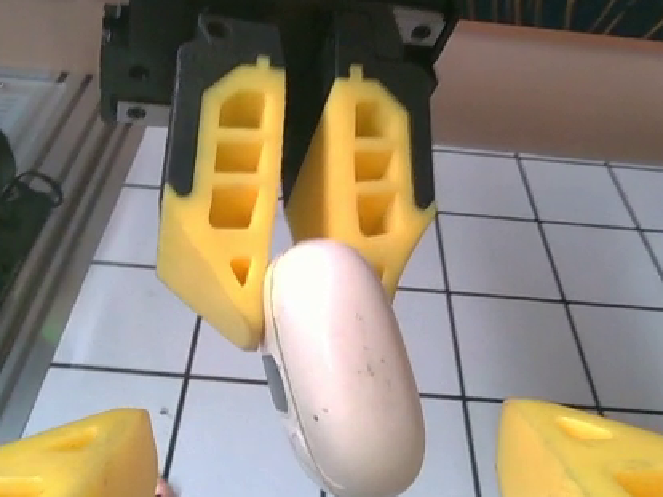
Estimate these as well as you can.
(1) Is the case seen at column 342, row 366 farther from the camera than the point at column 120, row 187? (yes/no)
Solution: No.
